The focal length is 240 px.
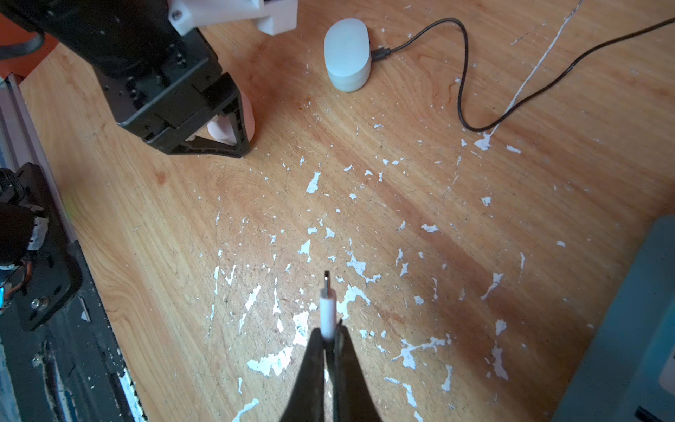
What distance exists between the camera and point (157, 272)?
0.230 metres

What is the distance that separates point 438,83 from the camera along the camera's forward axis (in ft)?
0.679

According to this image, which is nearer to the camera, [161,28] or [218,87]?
[161,28]

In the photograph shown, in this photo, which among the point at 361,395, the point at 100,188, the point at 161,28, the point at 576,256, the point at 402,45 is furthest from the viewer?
the point at 100,188

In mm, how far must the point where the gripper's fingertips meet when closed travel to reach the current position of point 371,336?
91

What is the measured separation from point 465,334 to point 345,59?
22.0 centimetres

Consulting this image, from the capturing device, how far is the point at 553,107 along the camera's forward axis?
0.179 m

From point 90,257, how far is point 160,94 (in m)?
0.229

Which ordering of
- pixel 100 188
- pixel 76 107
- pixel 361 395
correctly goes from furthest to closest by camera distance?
pixel 76 107
pixel 100 188
pixel 361 395

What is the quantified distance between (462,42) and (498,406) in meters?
0.260

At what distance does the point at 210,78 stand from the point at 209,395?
223 millimetres

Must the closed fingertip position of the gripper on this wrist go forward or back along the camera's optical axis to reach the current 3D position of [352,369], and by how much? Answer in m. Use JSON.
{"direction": "back", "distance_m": 0.023}

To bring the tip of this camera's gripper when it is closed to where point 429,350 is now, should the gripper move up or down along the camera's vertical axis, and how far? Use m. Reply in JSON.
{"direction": "down", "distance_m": 0.042}

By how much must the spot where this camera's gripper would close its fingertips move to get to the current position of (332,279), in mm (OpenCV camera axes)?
(1, 4, 93)

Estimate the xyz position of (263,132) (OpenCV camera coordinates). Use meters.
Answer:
(-0.068, -0.069, 0.239)

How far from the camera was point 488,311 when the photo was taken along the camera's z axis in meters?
0.159

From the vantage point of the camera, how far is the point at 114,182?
0.274 metres

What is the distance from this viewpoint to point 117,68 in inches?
5.19

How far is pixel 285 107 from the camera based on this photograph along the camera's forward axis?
240 millimetres

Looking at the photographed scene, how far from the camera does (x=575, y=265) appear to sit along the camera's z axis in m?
0.154

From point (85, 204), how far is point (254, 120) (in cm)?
23.0

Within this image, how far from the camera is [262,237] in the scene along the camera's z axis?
0.212 meters

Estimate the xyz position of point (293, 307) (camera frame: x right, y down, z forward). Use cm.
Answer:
(-3.0, 7.7, 19.1)

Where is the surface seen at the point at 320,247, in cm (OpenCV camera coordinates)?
(-0.8, 3.3, 19.7)

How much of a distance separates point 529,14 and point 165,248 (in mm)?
387

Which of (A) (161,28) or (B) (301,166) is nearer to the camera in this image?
(A) (161,28)

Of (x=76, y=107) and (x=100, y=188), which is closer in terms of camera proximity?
(x=100, y=188)
